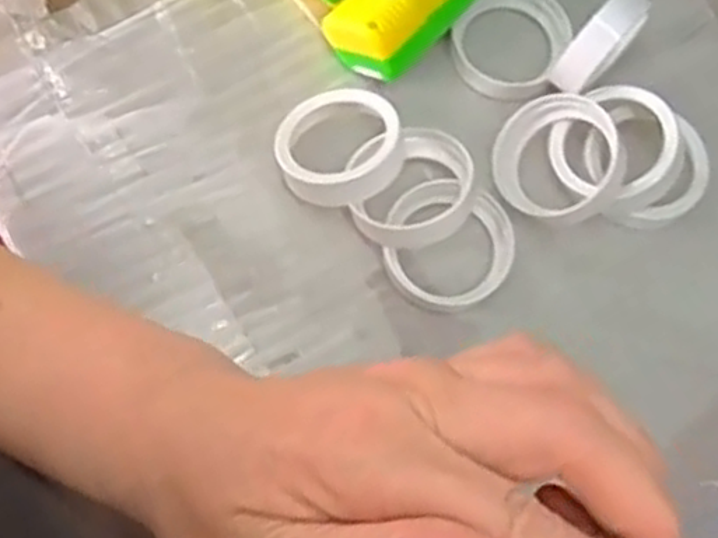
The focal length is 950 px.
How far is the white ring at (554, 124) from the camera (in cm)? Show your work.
Edges: (490, 158), (623, 157)
Actual size ≈ 5.4 cm
Size in pixels = √((623 - 490)² + (158 - 157)²) = 133 px
Depth = focal length × actual size / size in pixels = 950 × 5.4 / 133 = 38.6 cm
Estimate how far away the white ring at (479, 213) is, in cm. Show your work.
Edges: (381, 251), (515, 250)
Actual size ≈ 5.5 cm
Size in pixels = √((515 - 381)² + (251 - 250)²) = 134 px
Depth = focal length × actual size / size in pixels = 950 × 5.5 / 134 = 39.0 cm
